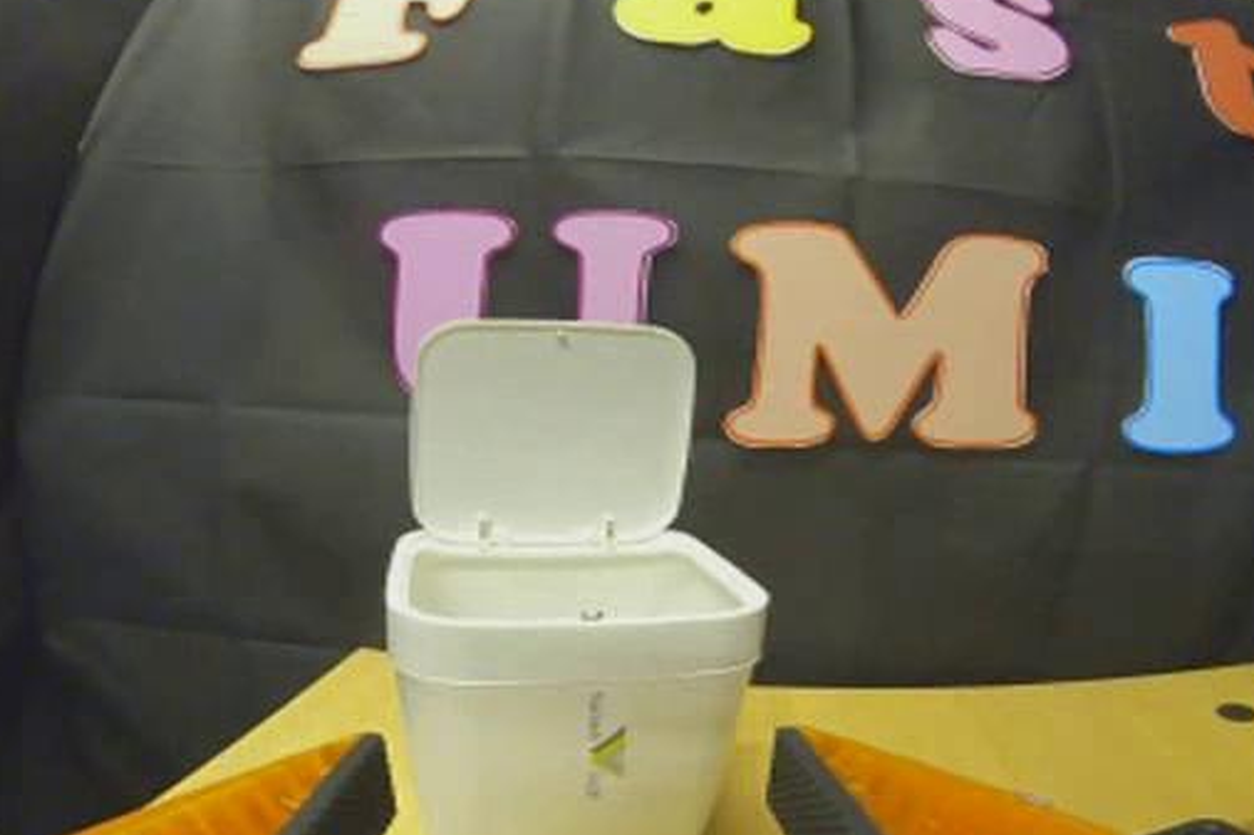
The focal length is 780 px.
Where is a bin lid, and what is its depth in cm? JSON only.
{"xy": [548, 397], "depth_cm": 51.6}
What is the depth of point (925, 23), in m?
0.71
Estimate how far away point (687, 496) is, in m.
0.80
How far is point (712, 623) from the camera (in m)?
0.39
